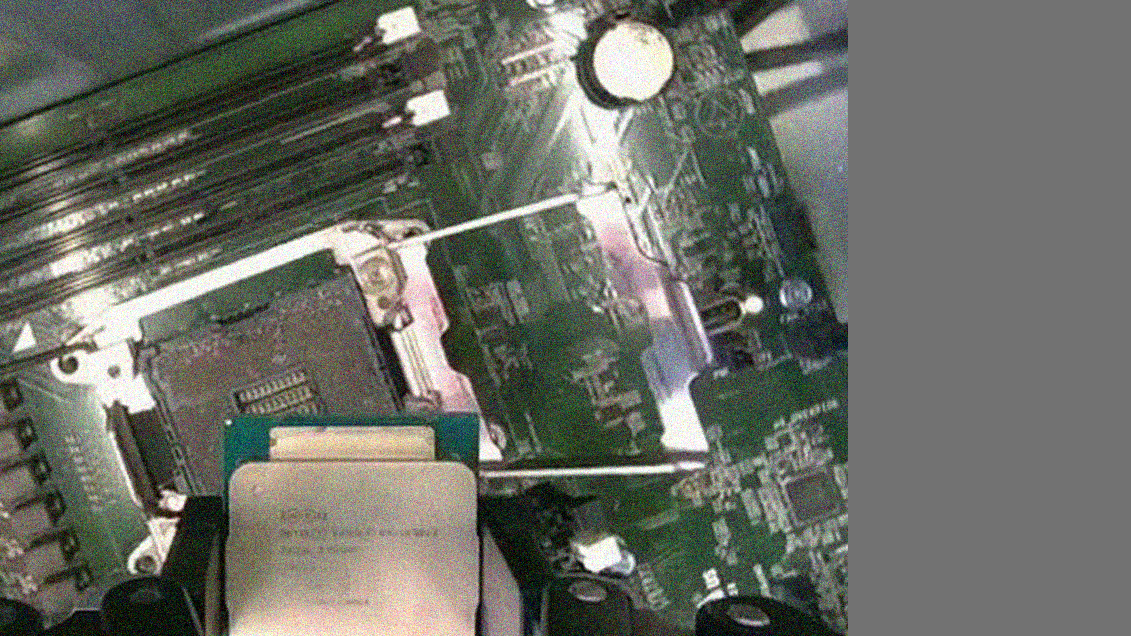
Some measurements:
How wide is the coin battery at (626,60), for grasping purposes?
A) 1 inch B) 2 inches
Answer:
A) 1 inch
